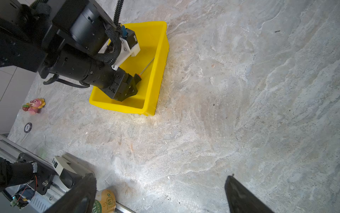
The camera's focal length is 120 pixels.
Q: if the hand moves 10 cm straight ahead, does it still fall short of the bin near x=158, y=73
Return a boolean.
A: True
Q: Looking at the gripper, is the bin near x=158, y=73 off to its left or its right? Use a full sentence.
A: To bring the tool in line with the bin near x=158, y=73, nudge it left.
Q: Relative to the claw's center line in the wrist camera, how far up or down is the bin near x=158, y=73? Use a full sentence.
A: In the end effector frame, the vertical misalignment between the approach axis and the bin near x=158, y=73 is 2.7 cm up.
